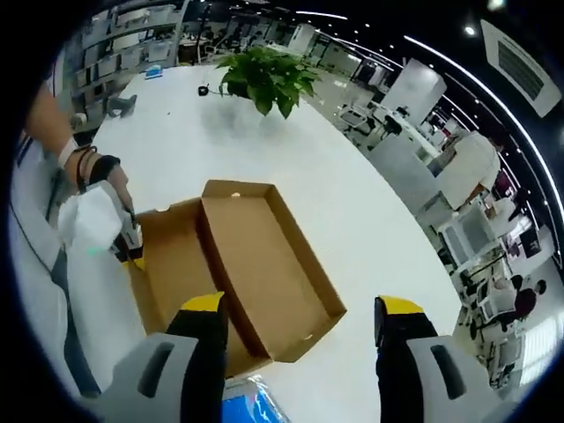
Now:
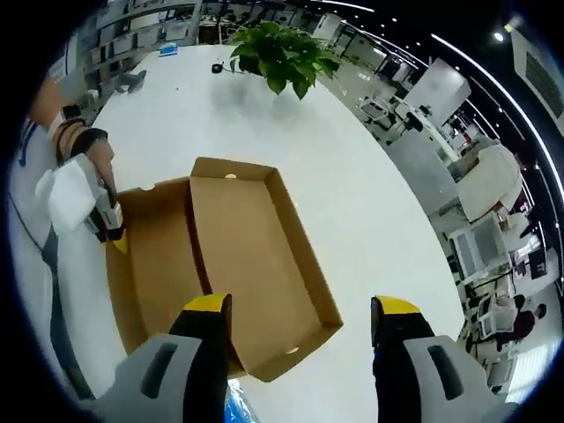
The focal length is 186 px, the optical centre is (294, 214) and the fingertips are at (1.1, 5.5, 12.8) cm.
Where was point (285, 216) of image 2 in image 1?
[286, 226]
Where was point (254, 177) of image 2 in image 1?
[255, 194]
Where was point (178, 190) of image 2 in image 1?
[191, 210]
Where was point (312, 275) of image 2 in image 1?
[316, 274]
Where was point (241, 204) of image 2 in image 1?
[248, 218]
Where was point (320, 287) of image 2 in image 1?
[324, 284]
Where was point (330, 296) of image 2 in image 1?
[333, 290]
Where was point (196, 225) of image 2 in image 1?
[215, 241]
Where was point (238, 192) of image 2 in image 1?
[243, 208]
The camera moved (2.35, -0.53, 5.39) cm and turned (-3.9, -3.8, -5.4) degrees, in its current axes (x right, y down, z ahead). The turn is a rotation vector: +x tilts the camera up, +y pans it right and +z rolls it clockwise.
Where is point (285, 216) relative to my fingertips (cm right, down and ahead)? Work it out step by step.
Match in image 1: (286, 226)
Lens distortion: too large to triangulate
Depth by eye ≈ 32.4 cm
Right of the camera = (x - centre x) * depth / focal length = (285 - 294) * 32.4 / 186 = -1.6 cm
Down from the camera = (y - centre y) * depth / focal length = (216 - 214) * 32.4 / 186 = 0.3 cm
Offset = (right, down, depth) - fingertips = (-1.6, 0.3, 32.4) - (1.1, 5.5, 12.8) = (-2.7, -5.2, 19.6) cm
Is that point where the fingertips would close? no
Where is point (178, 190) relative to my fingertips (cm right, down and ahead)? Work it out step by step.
Match in image 1: (191, 210)
Lens distortion: too large to triangulate
Depth by eye ≈ 26.6 cm
Right of the camera ≈ -19.4 cm
Down from the camera ≈ -3.9 cm
Offset = (right, down, depth) - fingertips = (-19.4, -3.9, 26.6) - (1.1, 5.5, 12.8) = (-20.5, -9.4, 13.8) cm
Is that point where the fingertips would close? no
